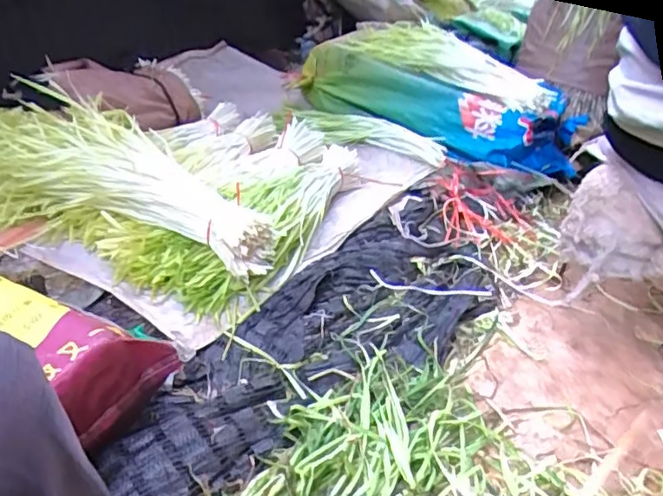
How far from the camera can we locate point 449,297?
3.435 ft

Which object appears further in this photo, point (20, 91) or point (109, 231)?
point (20, 91)

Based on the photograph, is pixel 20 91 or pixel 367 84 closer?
pixel 20 91

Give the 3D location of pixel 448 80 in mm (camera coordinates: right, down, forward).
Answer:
(297, -427, 1486)

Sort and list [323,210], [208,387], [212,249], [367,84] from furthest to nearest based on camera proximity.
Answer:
[367,84] → [323,210] → [212,249] → [208,387]

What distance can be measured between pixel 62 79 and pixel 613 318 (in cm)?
116.5

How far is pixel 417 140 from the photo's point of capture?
1.497 meters

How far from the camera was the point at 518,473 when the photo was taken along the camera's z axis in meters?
0.751

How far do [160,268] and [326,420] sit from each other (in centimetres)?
39.7

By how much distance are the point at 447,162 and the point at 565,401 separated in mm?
729

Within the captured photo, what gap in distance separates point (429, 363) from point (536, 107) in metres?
0.859

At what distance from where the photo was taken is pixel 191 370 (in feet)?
2.694

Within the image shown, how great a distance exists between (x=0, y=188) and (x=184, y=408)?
23.66 inches

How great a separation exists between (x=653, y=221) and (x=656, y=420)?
0.309 m

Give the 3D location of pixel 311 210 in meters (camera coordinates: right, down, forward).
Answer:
(-0.037, -0.072, 1.109)

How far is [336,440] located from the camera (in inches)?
28.74

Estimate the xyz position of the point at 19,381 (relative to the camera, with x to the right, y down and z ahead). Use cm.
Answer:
(-8.8, 3.8, 16.5)

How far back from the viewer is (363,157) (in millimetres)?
1413

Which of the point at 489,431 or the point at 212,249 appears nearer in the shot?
the point at 489,431

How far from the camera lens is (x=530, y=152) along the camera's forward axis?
4.857 ft

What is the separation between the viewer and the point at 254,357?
2.835ft

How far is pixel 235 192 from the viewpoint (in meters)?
1.125

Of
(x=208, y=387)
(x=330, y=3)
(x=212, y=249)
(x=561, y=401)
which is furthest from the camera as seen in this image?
(x=330, y=3)
